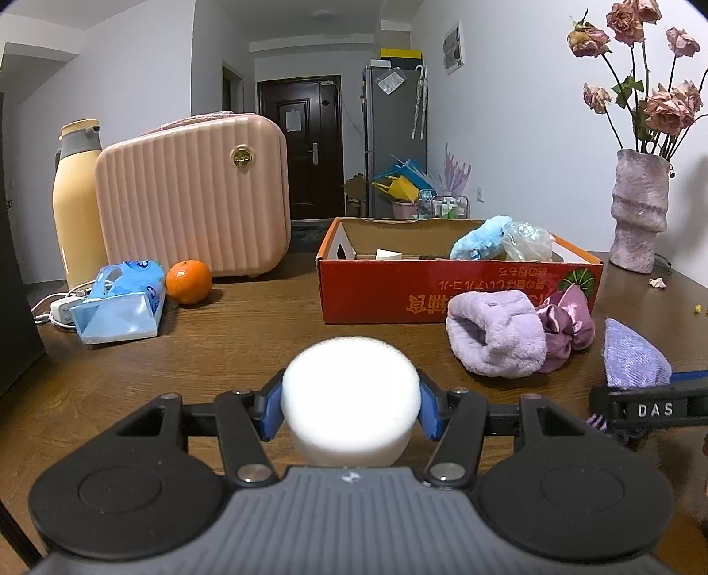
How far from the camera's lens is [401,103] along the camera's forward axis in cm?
258.7

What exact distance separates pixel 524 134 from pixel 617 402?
1.45 metres

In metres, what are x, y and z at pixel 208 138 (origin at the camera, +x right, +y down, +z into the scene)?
(-0.190, -0.207, 0.373)

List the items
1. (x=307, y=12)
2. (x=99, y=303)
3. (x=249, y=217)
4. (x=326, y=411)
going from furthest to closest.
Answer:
1. (x=307, y=12)
2. (x=249, y=217)
3. (x=99, y=303)
4. (x=326, y=411)

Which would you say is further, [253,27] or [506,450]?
[253,27]

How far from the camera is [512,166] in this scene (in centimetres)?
135.6

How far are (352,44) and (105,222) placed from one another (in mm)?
4570

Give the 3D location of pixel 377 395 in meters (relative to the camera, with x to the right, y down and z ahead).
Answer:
(0.009, 0.037, 0.117)

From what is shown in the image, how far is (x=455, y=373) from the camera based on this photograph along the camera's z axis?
258mm

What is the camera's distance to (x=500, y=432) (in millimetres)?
93

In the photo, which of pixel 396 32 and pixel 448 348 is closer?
pixel 448 348

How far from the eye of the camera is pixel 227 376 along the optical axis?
0.857 ft

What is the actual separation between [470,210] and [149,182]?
1.90 metres

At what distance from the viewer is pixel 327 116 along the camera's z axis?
4120 mm

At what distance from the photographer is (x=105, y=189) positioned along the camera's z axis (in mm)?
377

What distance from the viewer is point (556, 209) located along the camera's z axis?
106.1 centimetres

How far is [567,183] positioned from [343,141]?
3.85 m

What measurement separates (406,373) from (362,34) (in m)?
4.79

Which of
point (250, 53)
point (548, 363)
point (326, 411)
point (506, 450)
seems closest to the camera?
point (326, 411)

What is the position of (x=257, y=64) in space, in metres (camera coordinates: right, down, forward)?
(-1.325, -3.216, 3.663)

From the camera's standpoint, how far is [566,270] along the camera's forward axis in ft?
0.99

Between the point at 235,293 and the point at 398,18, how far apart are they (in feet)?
12.33

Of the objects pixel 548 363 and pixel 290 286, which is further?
pixel 290 286
